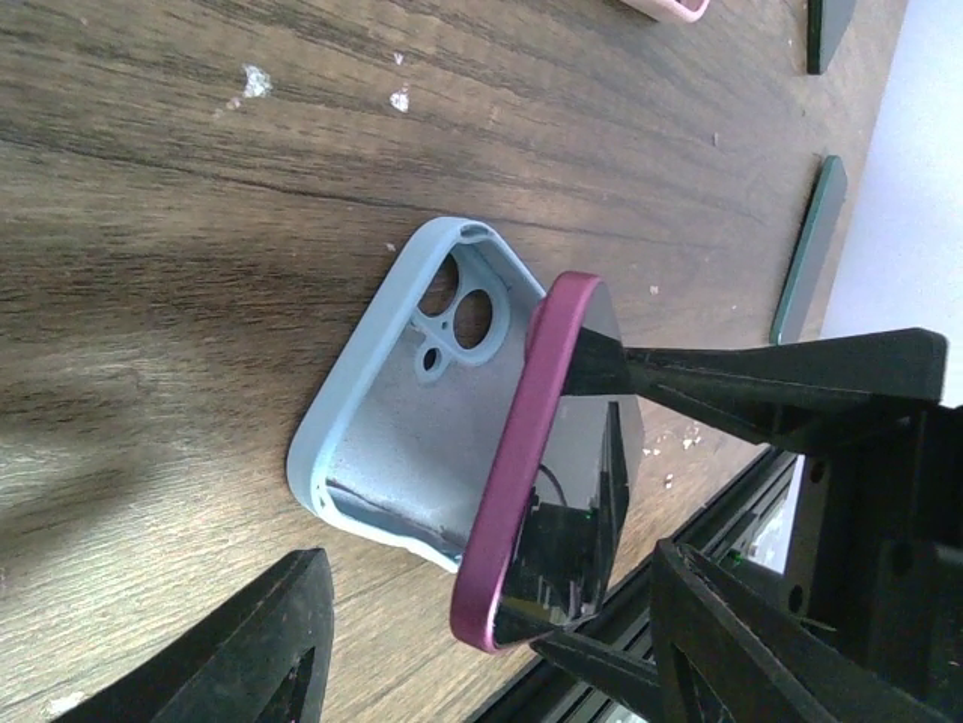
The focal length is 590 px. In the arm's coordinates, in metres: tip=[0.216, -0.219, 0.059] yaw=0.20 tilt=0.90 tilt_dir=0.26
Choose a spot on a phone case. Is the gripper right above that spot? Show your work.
Phone case: at (399, 433)
Going straight down, the gripper lands at: (491, 581)
Offset right in the image ~ 0.027 m (as if seen from straight overhead; perspective puts the point's pixel left of the landing spot)
Offset up in the image ~ 0.000 m
Image right, in the arm's axes = (cos(yaw), sin(yaw)) = (cos(0.20), sin(0.20)) = (0.980, 0.199)
Image up, in the arm's axes = (-sin(yaw), cos(yaw)) = (-0.199, 0.980)
Move = offset right * image right + offset up * image up = 0.027 * (0.980, 0.199) + 0.000 * (-0.199, 0.980) = (0.026, 0.005) m
Goal = tip + move = (0.216, -0.219) + (0.026, 0.005) = (0.242, -0.214) m
Length of the move = sqrt(0.026**2 + 0.005**2) = 0.026 m
Lined up (within 0.02 m)? 0.026 >= 0.02, so no
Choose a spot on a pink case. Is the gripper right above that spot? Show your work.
Pink case: at (557, 323)
Going straight down, the gripper lands at: (491, 581)
Offset right in the image ~ 0.028 m
Offset up in the image ~ 0.035 m
Image right, in the arm's axes = (cos(yaw), sin(yaw)) = (cos(0.20), sin(0.20)) = (0.980, 0.199)
Image up, in the arm's axes = (-sin(yaw), cos(yaw)) = (-0.199, 0.980)
Move = offset right * image right + offset up * image up = 0.028 * (0.980, 0.199) + 0.035 * (-0.199, 0.980) = (0.020, 0.040) m
Goal = tip + move = (0.216, -0.219) + (0.020, 0.040) = (0.236, -0.179) m
Length of the move = sqrt(0.020**2 + 0.040**2) = 0.045 m
Lined up (within 0.02 m)? 0.045 >= 0.02, so no
